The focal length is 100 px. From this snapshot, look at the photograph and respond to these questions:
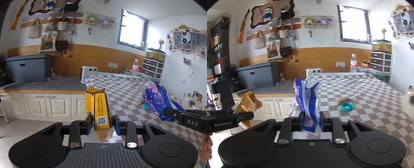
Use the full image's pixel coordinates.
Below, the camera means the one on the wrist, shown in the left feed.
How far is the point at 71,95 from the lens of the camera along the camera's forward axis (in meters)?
1.12

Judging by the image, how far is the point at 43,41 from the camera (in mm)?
1110

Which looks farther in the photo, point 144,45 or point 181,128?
point 144,45

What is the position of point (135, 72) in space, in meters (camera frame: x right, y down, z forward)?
(0.323, -0.223, 0.926)

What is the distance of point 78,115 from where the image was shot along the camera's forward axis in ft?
4.17

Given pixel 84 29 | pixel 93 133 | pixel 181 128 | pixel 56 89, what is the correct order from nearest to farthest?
1. pixel 181 128
2. pixel 56 89
3. pixel 93 133
4. pixel 84 29

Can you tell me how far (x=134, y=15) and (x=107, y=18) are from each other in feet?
2.17

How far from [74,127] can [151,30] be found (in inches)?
85.80

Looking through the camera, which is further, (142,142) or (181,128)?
(181,128)

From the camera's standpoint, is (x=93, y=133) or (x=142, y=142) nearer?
(x=142, y=142)

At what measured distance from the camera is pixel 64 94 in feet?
3.56

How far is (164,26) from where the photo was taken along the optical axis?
3.755ft

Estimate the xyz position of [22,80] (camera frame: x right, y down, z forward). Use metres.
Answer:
(-1.165, -0.203, 1.009)

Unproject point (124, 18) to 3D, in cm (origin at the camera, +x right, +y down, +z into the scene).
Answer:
(41.9, -149.3, 140.7)

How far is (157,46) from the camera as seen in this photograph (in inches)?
51.79

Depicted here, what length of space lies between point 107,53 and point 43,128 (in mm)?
1547

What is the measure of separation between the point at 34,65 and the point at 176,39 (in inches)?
82.19

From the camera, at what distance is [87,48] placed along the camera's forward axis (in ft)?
4.75

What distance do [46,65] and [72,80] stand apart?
45.1cm

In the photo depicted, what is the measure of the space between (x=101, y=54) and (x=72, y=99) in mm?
916

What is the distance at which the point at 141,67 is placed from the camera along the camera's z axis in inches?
64.06

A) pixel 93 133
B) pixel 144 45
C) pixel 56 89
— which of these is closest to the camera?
pixel 56 89

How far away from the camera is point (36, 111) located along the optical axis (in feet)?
3.54
